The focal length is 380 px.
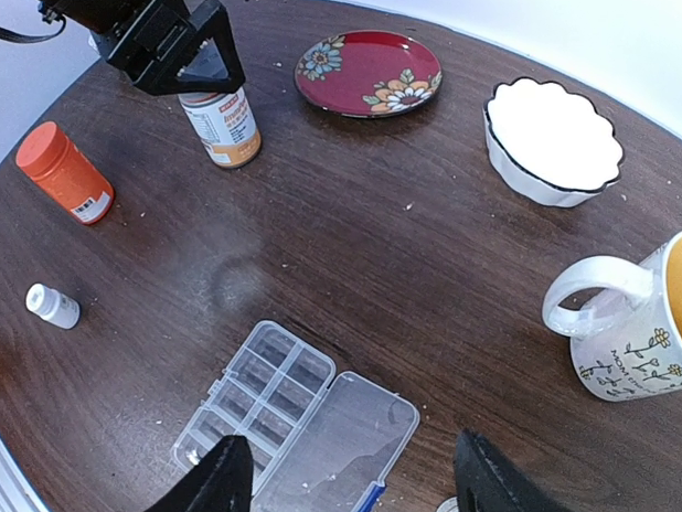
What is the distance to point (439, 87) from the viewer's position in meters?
0.371

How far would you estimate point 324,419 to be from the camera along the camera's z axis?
24.3 cm

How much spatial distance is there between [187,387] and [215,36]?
0.246 m

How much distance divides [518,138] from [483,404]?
221 millimetres

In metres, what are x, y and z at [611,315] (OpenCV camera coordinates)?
(0.168, 0.037, 0.188)

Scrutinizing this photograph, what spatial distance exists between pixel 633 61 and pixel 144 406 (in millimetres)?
636

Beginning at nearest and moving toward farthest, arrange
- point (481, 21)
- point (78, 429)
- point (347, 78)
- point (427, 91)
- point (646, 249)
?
point (78, 429)
point (646, 249)
point (427, 91)
point (347, 78)
point (481, 21)

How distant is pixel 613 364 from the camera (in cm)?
18.5

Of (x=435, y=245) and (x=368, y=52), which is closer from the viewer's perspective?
(x=435, y=245)

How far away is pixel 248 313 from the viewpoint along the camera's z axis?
280mm

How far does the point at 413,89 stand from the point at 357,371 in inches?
11.09

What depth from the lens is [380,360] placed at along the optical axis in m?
0.258

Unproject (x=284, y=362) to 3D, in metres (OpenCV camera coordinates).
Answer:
(-0.041, 0.077, 0.261)

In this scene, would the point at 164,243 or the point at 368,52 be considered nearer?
the point at 164,243

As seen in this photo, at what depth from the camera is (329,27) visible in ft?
1.442

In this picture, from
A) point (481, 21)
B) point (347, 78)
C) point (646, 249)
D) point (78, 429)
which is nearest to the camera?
point (78, 429)

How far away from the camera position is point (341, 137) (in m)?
0.348

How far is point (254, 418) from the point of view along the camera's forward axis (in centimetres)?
24.3

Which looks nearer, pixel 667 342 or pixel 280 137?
pixel 667 342

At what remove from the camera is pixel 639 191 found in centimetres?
29.8

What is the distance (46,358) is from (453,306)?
1.218 feet

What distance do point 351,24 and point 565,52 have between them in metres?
0.289

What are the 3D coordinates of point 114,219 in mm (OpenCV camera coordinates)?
(-231, -37, 333)
